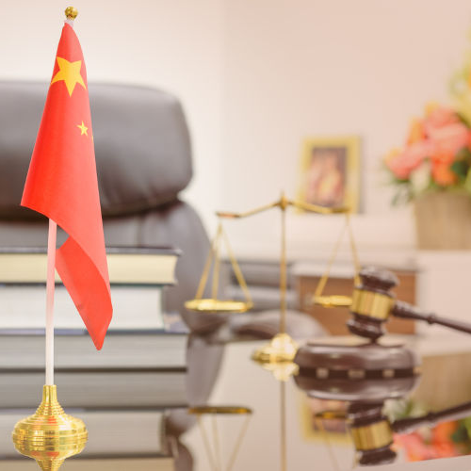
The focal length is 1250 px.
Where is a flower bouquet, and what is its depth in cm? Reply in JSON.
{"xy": [462, 150], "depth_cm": 255.1}
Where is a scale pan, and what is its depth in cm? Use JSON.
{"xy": [218, 306], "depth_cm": 149.4}
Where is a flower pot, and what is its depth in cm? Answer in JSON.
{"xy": [448, 221], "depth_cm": 258.7}
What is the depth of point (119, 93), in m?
2.131
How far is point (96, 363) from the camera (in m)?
1.378
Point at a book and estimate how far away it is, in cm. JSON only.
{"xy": [65, 349], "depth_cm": 136.8}
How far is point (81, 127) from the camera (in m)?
1.084
